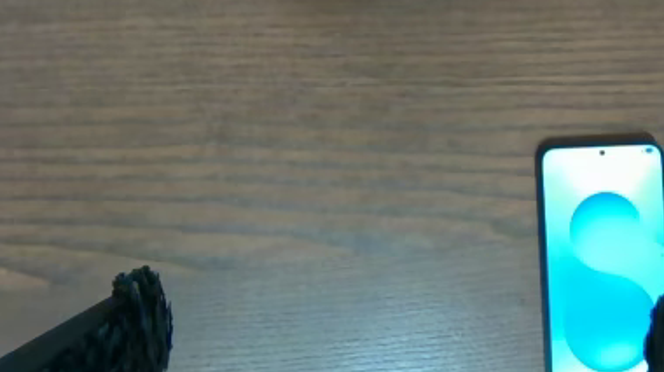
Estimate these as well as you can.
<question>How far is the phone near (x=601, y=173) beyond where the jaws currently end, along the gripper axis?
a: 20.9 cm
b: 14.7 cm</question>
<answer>a: 20.9 cm</answer>
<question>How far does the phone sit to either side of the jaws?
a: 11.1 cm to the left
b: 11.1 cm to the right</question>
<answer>b: 11.1 cm to the right</answer>
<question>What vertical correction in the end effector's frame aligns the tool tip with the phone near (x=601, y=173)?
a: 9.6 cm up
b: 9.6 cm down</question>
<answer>b: 9.6 cm down</answer>
